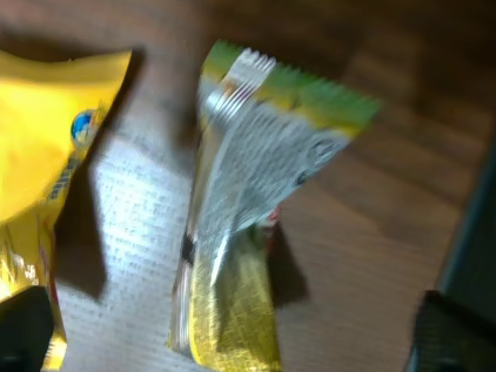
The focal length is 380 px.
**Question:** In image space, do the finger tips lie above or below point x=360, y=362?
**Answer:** above

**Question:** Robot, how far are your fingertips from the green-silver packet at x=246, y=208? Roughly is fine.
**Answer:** approximately 3 cm

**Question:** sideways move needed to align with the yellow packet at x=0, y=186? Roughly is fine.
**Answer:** 7 cm left

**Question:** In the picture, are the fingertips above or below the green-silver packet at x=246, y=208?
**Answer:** below

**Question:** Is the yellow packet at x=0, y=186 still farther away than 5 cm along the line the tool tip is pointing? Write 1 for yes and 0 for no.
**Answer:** 0

